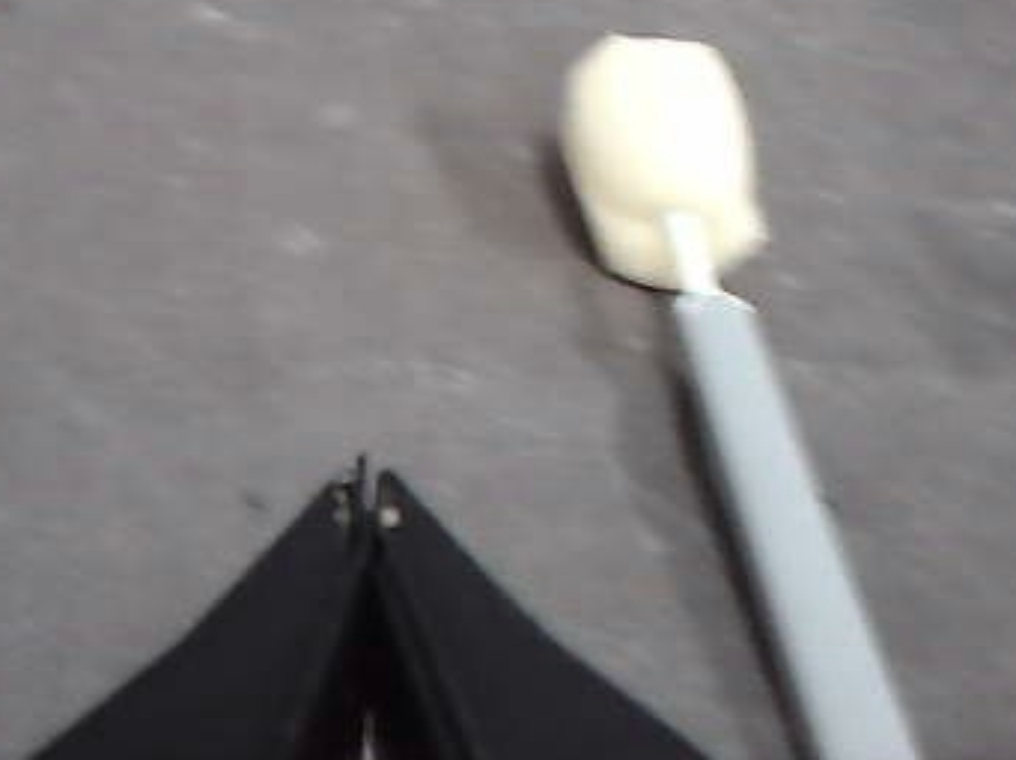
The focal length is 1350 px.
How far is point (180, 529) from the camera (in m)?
0.285
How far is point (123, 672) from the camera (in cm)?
25.2
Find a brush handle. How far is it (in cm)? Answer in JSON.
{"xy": [829, 657], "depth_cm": 27.9}
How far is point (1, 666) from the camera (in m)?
0.248
